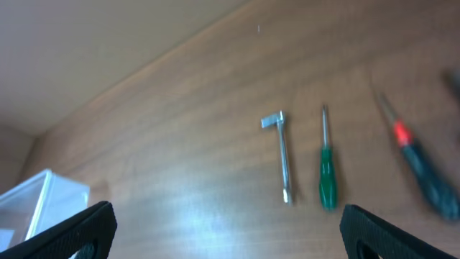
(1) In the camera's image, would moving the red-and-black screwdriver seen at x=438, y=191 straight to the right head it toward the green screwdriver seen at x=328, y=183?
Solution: no
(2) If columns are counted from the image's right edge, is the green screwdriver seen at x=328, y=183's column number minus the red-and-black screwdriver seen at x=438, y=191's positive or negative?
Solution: positive
